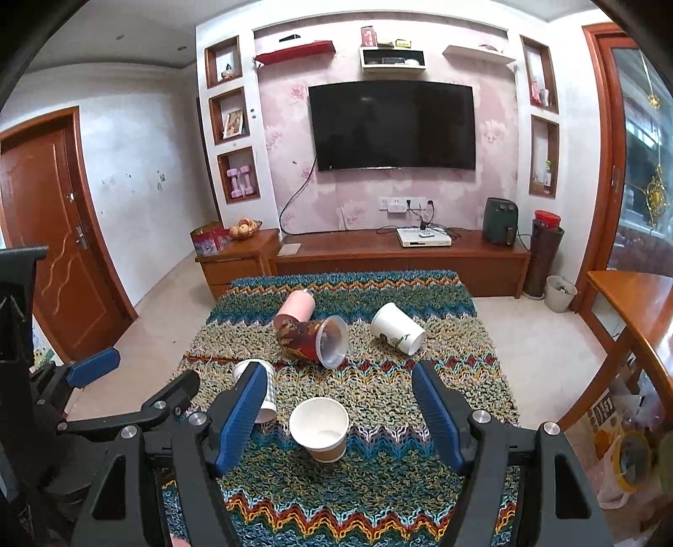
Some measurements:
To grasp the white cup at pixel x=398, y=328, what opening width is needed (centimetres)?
About 6.1 centimetres across.
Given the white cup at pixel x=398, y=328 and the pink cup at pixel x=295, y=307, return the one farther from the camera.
I'd go with the pink cup.
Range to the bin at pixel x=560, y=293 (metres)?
Depth: 1.281 metres.
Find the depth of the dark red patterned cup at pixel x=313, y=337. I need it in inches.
It's roughly 16.1 inches from the lens.
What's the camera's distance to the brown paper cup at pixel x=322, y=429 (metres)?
0.282 metres, roughly.
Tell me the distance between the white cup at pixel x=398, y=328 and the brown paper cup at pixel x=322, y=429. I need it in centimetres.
That's roughly 22.2 centimetres.
